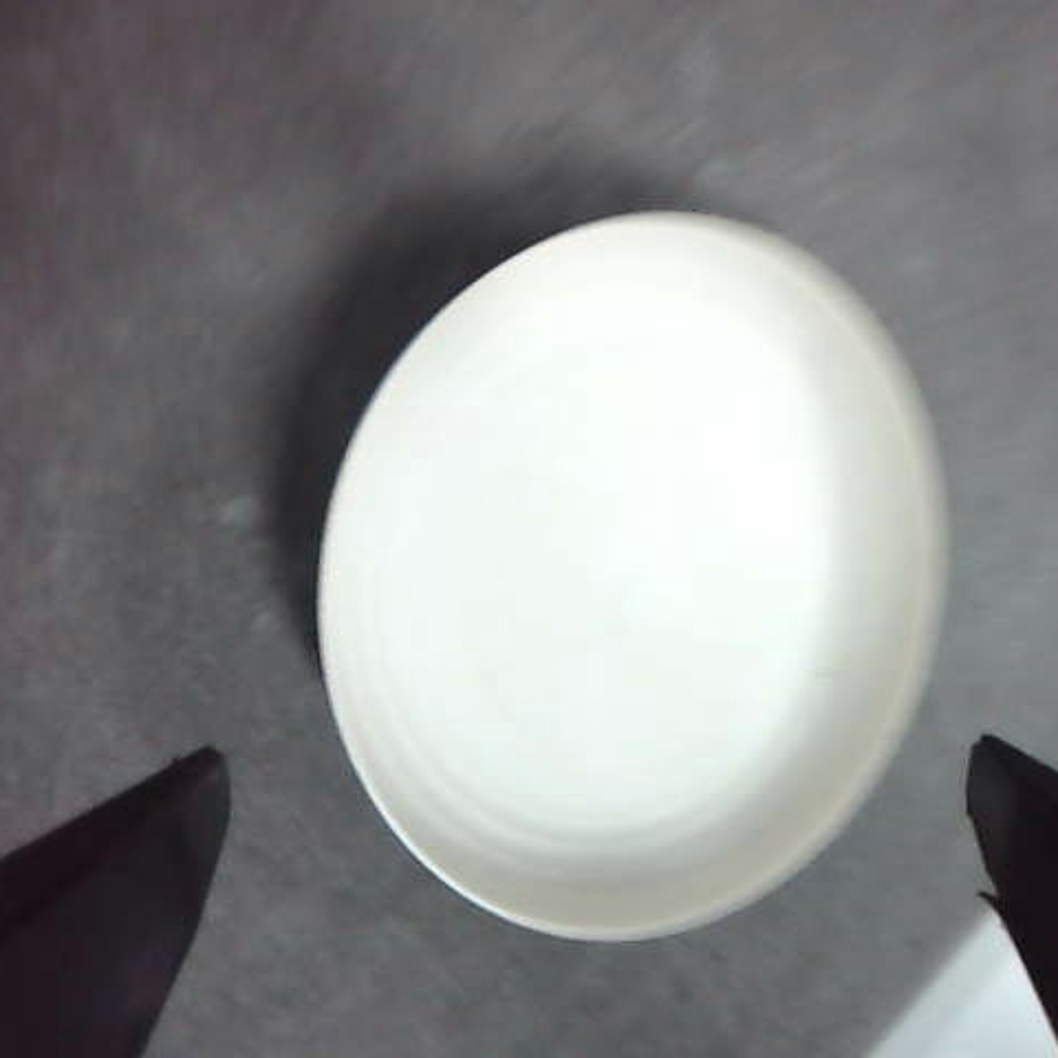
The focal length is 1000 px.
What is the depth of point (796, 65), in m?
0.329
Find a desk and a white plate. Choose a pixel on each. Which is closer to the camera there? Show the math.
Desk: at (104, 329), depth ≈ 25.3 cm
White plate: at (631, 574), depth ≈ 31.2 cm
Depths: 25.3 < 31.2
Closer to the camera: desk
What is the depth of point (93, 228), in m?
0.250
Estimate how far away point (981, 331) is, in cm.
37.4
